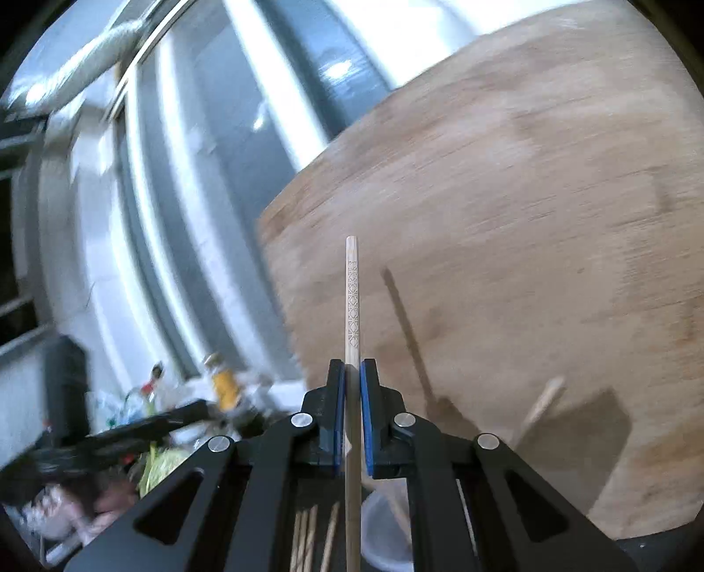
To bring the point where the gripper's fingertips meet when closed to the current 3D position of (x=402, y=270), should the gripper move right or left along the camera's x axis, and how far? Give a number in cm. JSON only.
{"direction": "right", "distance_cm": 3.5}

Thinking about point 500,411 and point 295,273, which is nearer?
point 500,411

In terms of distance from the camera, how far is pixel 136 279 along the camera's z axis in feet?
1.775

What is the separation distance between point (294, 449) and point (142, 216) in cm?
58.4

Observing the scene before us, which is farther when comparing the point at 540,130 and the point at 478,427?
the point at 478,427

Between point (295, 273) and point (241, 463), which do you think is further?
point (295, 273)

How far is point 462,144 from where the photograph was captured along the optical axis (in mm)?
130

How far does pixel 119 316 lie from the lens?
0.542 metres

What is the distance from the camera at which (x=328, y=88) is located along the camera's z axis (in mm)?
320

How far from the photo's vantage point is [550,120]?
0.088 meters

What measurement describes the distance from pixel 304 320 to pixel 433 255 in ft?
0.584

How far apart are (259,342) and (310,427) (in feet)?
1.187

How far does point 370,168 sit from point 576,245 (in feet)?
0.481

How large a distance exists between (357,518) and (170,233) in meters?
0.529

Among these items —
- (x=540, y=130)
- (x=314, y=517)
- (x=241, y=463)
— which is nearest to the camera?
(x=241, y=463)

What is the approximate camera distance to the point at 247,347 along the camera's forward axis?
0.422 m

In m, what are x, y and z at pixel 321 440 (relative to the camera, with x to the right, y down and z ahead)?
(-0.008, 0.041, 0.068)

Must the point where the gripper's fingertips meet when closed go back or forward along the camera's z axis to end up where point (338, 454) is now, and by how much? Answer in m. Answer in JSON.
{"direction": "back", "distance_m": 0.065}

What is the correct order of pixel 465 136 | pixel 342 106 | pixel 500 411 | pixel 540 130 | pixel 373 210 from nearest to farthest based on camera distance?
1. pixel 540 130
2. pixel 465 136
3. pixel 500 411
4. pixel 373 210
5. pixel 342 106

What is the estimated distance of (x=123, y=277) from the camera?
545mm

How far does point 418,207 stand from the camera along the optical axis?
6.49 inches

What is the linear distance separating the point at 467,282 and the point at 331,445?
0.125 metres

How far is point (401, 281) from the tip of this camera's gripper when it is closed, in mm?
84

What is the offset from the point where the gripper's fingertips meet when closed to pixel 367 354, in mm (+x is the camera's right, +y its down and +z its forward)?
(13, 15, 106)

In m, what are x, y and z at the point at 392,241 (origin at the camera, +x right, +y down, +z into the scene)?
(0.029, -0.038, 0.187)

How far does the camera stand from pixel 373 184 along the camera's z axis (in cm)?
18.5

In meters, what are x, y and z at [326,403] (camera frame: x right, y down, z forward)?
(-0.008, 0.036, 0.085)
